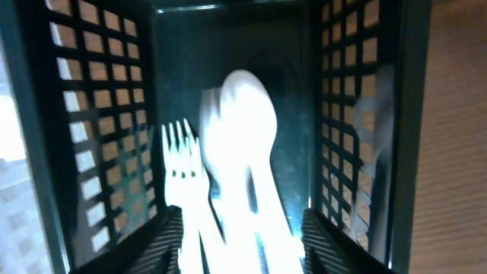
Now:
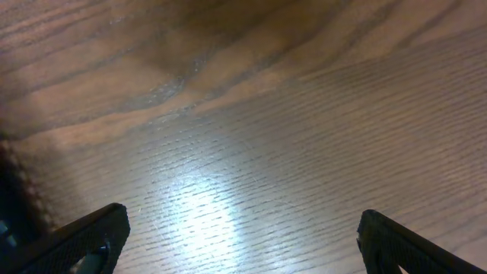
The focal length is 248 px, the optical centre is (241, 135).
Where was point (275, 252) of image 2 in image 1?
out of view
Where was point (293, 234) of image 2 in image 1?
out of view
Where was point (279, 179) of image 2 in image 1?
out of view
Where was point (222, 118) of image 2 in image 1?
out of view
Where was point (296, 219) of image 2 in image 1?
out of view
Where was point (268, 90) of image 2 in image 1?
out of view
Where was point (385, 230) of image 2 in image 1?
on the gripper
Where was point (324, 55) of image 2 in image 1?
out of view
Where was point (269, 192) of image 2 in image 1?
out of view
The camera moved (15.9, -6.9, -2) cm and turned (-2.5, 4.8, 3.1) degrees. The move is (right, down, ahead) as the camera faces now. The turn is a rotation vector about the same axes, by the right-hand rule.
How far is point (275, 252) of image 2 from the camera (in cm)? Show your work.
In image 1: out of view, so can't triangulate
Estimated depth: about 19.6 cm
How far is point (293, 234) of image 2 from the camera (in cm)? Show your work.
In image 1: out of view, so can't triangulate
Estimated depth: about 19.2 cm
